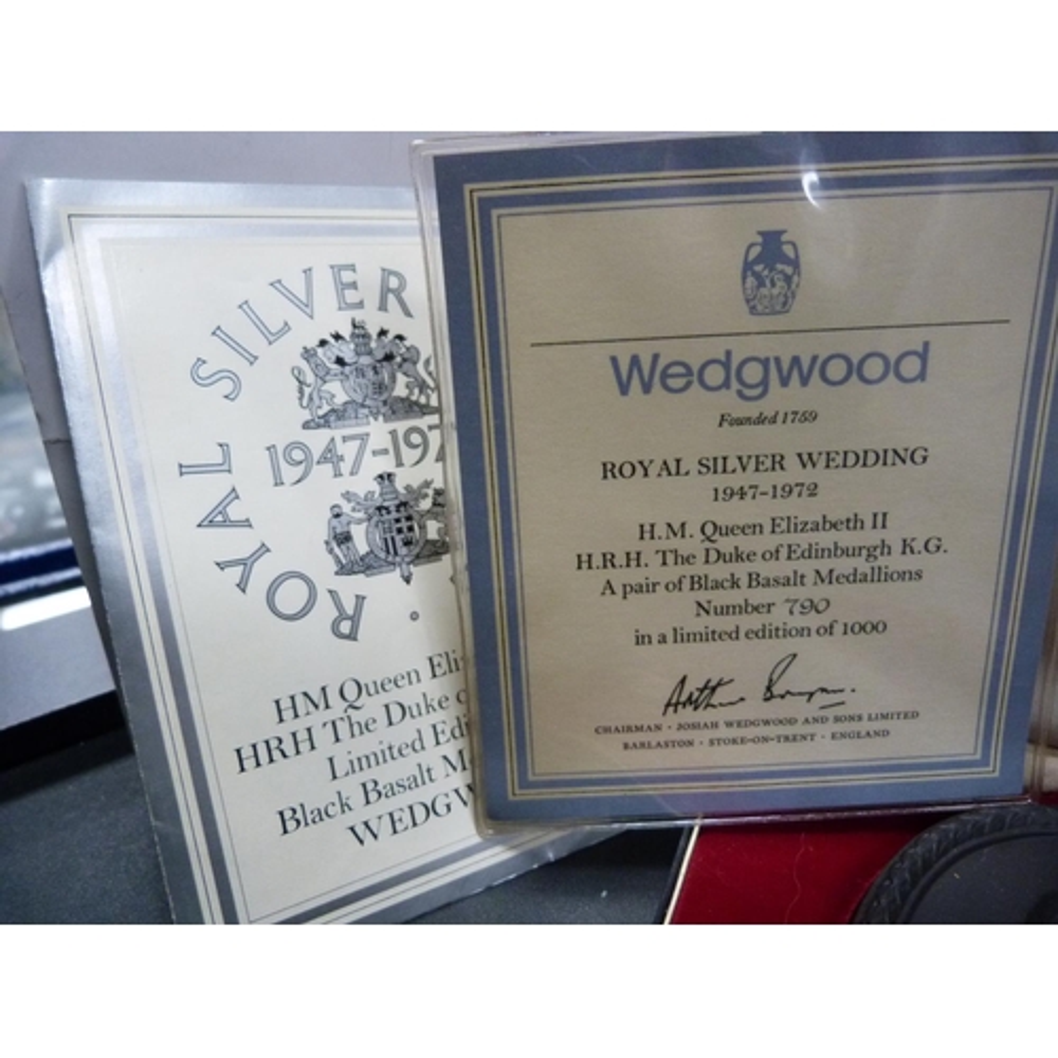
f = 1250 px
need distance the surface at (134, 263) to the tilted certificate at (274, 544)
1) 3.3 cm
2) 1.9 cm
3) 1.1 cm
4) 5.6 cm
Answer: 4
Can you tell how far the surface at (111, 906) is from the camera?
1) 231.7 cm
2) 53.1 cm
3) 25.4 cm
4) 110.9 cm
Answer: 3
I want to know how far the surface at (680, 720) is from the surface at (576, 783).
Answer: 2.4 cm.
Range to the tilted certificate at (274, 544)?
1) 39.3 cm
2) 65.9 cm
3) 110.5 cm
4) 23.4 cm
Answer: 4
